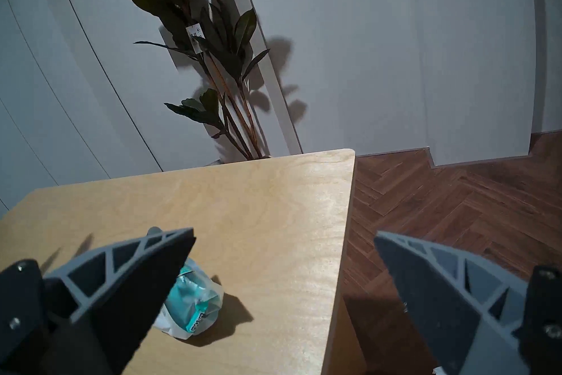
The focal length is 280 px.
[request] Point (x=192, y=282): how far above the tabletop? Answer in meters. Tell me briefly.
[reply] Point (x=192, y=282) is 0.062 meters above the tabletop.
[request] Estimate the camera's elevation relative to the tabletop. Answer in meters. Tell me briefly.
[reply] The lens's height over the tabletop is 0.241 meters.
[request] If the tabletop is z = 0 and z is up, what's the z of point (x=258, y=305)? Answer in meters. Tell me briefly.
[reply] Relative to the tabletop, the height of point (x=258, y=305) is 0.000 meters.
